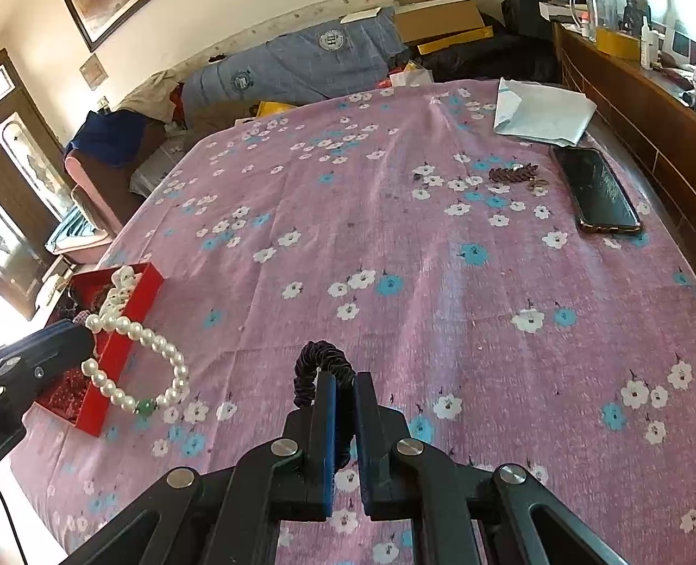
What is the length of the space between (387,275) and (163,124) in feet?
7.09

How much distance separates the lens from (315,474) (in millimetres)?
70

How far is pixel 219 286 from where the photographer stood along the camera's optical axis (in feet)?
1.19

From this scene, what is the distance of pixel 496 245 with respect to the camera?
0.947ft

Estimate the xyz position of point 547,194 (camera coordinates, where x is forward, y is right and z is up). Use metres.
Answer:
(0.314, 0.221, 0.099)

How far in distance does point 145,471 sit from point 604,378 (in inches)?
15.46

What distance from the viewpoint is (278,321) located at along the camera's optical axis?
0.30 m

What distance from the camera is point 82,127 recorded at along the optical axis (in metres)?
1.31

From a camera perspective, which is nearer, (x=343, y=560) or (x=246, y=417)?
(x=343, y=560)

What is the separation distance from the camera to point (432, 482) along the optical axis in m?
0.06

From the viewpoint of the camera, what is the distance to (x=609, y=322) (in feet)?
0.68

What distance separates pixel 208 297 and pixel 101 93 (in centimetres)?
309.3

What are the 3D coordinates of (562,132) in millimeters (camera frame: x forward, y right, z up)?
(362, 300, 212)

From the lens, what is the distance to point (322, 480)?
0.225ft

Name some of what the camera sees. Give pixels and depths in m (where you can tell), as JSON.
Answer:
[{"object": "black phone", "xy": [597, 191], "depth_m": 0.284}, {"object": "dark purple hair tie", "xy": [315, 362]}, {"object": "wooden sideboard", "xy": [671, 159]}]

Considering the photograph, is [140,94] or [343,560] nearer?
[343,560]

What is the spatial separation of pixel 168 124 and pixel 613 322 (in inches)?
92.78
